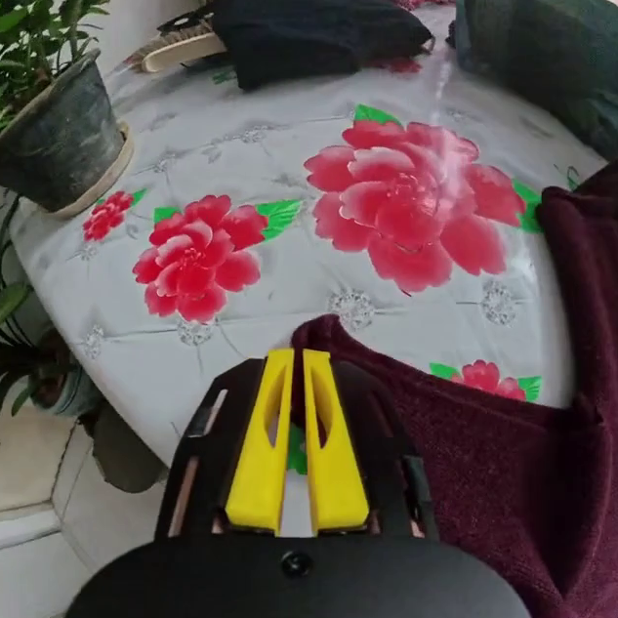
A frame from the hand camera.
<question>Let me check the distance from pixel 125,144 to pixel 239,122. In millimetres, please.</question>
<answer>155</answer>
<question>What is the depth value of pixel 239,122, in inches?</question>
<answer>11.2</answer>
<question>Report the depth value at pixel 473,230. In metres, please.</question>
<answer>0.201</answer>
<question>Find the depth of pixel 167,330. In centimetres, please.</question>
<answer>20.1</answer>
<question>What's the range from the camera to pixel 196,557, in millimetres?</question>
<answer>38</answer>
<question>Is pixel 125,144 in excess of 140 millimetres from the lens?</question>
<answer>yes</answer>
